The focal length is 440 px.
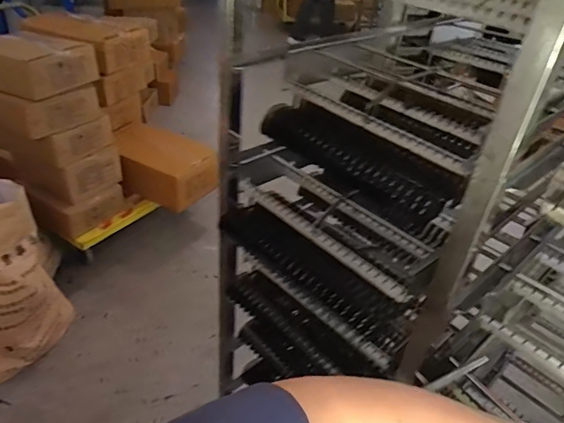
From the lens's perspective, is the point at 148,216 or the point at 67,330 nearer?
the point at 67,330

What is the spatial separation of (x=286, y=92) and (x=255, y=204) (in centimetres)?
17.9

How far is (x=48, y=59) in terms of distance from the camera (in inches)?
53.12

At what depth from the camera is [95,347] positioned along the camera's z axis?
5.322ft

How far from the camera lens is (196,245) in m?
2.095

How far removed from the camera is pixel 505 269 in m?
0.516

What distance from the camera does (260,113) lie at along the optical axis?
64.4 cm

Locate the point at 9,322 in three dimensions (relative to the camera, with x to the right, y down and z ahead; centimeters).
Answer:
(-85.2, 34.6, 134.4)

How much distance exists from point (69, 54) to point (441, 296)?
4.730 ft

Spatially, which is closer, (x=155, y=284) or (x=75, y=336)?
(x=75, y=336)

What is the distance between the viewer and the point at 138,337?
1672mm

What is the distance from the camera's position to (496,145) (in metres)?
0.368

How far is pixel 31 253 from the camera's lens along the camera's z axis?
1339mm

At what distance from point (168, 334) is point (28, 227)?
73.1cm

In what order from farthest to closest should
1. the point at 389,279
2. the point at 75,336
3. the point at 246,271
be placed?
the point at 75,336
the point at 246,271
the point at 389,279

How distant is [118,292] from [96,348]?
281 millimetres

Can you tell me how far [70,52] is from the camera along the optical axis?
144.0cm

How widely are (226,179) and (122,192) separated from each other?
131.6 cm

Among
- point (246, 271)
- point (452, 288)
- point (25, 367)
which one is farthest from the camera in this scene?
point (25, 367)

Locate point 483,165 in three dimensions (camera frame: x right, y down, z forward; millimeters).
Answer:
(171, -39, 385)

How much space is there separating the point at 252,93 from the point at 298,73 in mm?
79

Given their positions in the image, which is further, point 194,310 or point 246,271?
point 194,310

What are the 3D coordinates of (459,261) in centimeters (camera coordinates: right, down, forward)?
(17.1, 4.8, 43.5)
